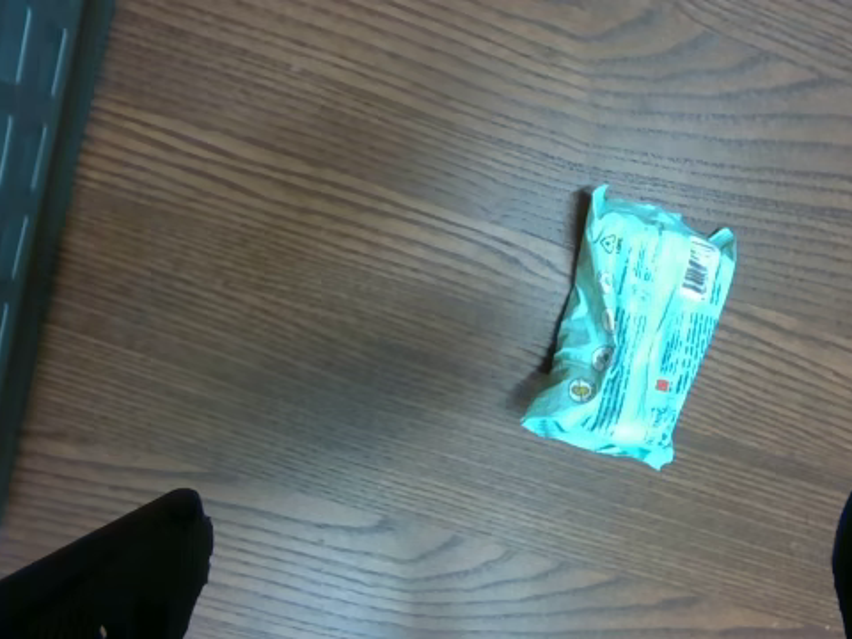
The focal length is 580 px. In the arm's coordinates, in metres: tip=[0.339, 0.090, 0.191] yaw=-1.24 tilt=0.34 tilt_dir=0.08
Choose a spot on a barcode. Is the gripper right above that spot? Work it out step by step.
Barcode: pixel (702, 251)
Going straight down, the gripper lands at: (458, 339)
Gap right in the image: about 0.115 m
Gap up in the image: about 0.045 m
Image right, in the arm's axes = (cos(yaw), sin(yaw)) = (cos(-1.24), sin(-1.24)) = (0.325, -0.946)
Image up, in the arm's axes = (-sin(yaw), cos(yaw)) = (0.946, 0.325)
Move = gap right * image right + gap up * image up = 0.115 * (0.325, -0.946) + 0.045 * (0.946, 0.325) = (0.080, -0.094) m
Target = tip + move = (0.339, 0.090) + (0.080, -0.094) = (0.419, -0.004) m
Length of the move = sqrt(0.080^2 + (-0.094)^2) = 0.123 m
Lined up (within 0.02 m)? 0.123 >= 0.02, so no
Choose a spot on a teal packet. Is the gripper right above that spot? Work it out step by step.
Teal packet: pixel (652, 272)
Going straight down, the gripper lands at: (458, 339)
Gap right in the image: about 0.090 m
Gap up in the image: about 0.036 m
Image right, in the arm's axes = (cos(yaw), sin(yaw)) = (cos(-1.24), sin(-1.24)) = (0.325, -0.946)
Image up, in the arm's axes = (-sin(yaw), cos(yaw)) = (0.946, 0.325)
Move = gap right * image right + gap up * image up = 0.090 * (0.325, -0.946) + 0.036 * (0.946, 0.325) = (0.063, -0.073) m
Target = tip + move = (0.339, 0.090) + (0.063, -0.073) = (0.402, 0.017) m
Length of the move = sqrt(0.063^2 + (-0.073)^2) = 0.096 m
Lined up (within 0.02 m)? 0.096 >= 0.02, so no
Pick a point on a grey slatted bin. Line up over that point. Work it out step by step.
Grey slatted bin: pixel (13, 50)
Going straight down, the gripper lands at: (458, 339)
Gap right in the image: about -0.149 m
Gap up in the image: about 0.110 m
Image right, in the arm's axes = (cos(yaw), sin(yaw)) = (cos(-1.24), sin(-1.24)) = (0.325, -0.946)
Image up, in the arm's axes = (-sin(yaw), cos(yaw)) = (0.946, 0.325)
Move = gap right * image right + gap up * image up = -0.149 * (0.325, -0.946) + 0.110 * (0.946, 0.325) = (0.056, 0.177) m
Target = tip + move = (0.339, 0.090) + (0.056, 0.177) = (0.395, 0.267) m
Length of the move = sqrt(0.056^2 + 0.177^2) = 0.186 m
Lined up to begin with (within 0.02 m)? 0.186 >= 0.02, so no
